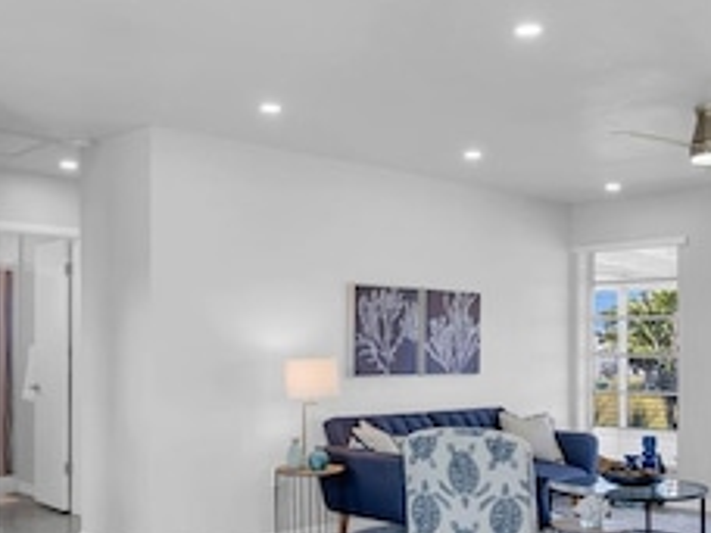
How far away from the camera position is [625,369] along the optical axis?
8.56 m

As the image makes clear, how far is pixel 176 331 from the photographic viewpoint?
19.1ft

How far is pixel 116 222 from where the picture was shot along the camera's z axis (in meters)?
6.14

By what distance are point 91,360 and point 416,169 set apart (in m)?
2.80

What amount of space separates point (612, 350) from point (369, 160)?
3267 millimetres

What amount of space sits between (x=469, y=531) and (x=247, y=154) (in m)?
3.12

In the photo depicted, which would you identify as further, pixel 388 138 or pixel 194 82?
pixel 388 138

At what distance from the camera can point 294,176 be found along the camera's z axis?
662 centimetres

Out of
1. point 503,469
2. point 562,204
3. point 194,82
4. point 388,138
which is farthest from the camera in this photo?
point 562,204

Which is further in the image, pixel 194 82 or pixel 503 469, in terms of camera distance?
pixel 194 82

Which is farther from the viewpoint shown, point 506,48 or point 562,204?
point 562,204

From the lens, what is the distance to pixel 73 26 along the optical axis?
165 inches

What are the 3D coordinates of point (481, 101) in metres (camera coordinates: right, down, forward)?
(0.71, -0.89, 5.36)

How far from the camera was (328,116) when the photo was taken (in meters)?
5.69

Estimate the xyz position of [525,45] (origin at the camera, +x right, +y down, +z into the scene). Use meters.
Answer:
(0.77, -0.97, 4.40)

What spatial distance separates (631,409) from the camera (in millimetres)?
8464

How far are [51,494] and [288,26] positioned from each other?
5.14m

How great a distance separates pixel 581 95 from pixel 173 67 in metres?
2.14

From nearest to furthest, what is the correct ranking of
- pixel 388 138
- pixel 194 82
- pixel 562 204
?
pixel 194 82 < pixel 388 138 < pixel 562 204

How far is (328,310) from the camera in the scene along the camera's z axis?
6728mm

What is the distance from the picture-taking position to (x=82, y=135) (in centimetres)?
619

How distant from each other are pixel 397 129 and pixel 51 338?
357cm

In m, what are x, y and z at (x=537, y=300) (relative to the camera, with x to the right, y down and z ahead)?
(1.67, 0.34, 8.54)
